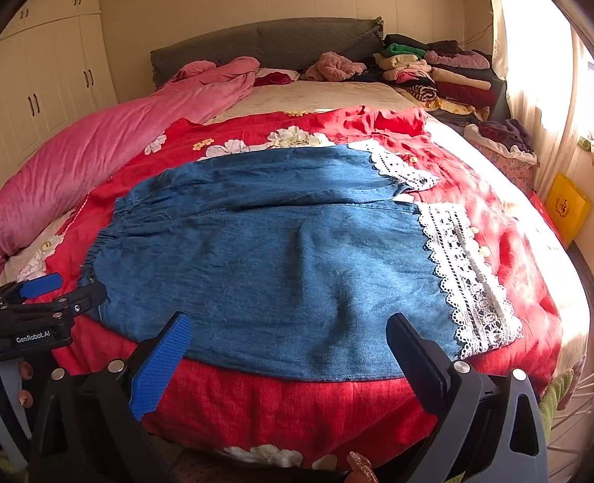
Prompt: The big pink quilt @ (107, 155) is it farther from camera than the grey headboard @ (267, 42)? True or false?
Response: False

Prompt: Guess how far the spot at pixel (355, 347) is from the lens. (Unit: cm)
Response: Looks like 17.1 centimetres.

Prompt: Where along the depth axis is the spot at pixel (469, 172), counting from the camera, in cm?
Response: It's roughly 34.8 centimetres from the lens.

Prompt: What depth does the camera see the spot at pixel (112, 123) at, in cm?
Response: Close to 48.9 centimetres.

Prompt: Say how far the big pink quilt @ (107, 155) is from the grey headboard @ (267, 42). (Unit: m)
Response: Straight line: 1.790 metres.

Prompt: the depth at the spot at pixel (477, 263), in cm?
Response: Approximately 20.7 centimetres.

